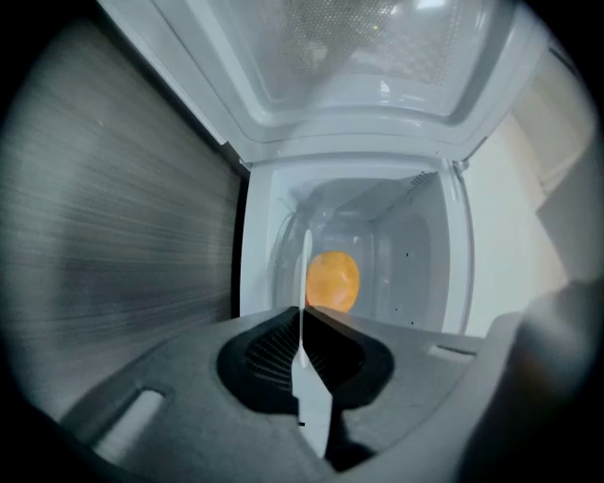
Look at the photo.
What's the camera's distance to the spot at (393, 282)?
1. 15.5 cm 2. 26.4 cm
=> 2.
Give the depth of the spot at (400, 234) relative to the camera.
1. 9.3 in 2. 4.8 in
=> 1.
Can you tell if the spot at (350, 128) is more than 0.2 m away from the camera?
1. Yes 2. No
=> 2.
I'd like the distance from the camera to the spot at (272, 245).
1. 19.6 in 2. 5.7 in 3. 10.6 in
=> 2.
